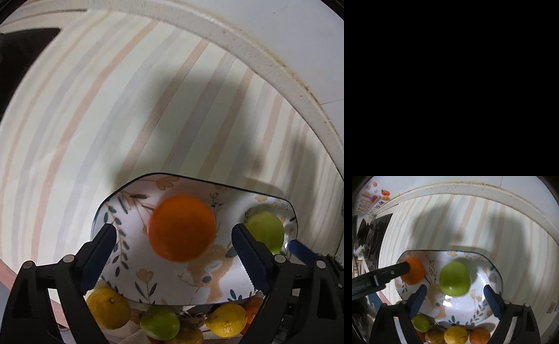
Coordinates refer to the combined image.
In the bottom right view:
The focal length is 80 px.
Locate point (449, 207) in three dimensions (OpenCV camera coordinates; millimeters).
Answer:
(-15, -152, 175)

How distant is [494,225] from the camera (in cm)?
15.0

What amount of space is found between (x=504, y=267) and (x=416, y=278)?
18.6 cm

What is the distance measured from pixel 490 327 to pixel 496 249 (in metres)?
0.207

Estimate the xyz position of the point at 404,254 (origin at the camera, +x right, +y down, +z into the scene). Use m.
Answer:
(-0.133, -0.025, 0.180)

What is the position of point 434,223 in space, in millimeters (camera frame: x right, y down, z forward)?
(-53, -106, 186)

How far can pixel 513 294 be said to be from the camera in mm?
141

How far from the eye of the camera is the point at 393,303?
245 mm

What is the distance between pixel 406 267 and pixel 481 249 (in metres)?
0.149

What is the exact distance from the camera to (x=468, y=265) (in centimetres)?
15.3

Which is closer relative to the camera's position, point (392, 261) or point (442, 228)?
point (442, 228)

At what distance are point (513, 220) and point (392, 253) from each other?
39.8cm

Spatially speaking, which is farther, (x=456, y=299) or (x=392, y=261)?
(x=392, y=261)

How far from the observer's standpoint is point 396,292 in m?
0.231

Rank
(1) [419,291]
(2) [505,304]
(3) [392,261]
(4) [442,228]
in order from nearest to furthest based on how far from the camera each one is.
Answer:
1. (2) [505,304]
2. (1) [419,291]
3. (4) [442,228]
4. (3) [392,261]

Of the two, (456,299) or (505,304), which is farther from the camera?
(456,299)

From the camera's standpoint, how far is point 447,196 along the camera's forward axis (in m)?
0.176

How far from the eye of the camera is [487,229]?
15.5cm

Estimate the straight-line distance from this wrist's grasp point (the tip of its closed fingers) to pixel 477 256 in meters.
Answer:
0.063

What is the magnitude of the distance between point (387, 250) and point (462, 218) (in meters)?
0.313

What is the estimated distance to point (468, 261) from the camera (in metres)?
0.150

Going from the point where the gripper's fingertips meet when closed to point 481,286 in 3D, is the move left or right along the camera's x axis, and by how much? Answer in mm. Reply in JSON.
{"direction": "right", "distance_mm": 53}

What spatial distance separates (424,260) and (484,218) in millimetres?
171

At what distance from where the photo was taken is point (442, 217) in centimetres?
18.0

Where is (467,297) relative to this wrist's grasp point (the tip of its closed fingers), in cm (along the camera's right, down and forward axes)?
(2.5, 3.5, 3.1)

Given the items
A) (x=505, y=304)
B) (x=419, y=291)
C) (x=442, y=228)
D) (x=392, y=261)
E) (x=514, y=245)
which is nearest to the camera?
(x=505, y=304)

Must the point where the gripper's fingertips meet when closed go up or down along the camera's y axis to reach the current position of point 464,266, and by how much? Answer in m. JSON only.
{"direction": "up", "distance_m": 0.033}
